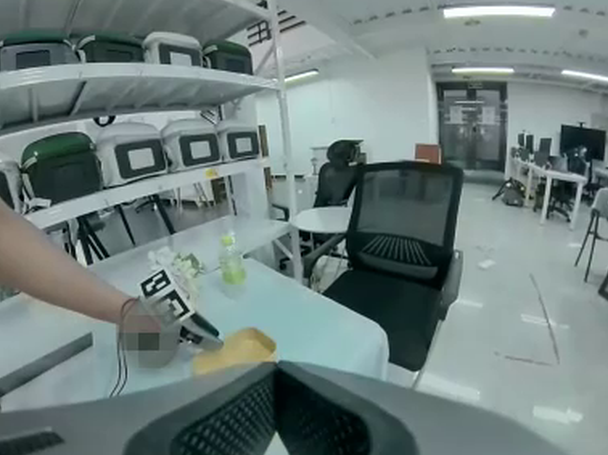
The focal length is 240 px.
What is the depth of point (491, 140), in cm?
399.9
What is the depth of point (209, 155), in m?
1.156
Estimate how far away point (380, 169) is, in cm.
105.1
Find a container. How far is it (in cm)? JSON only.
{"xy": [234, 351], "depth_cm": 48.9}
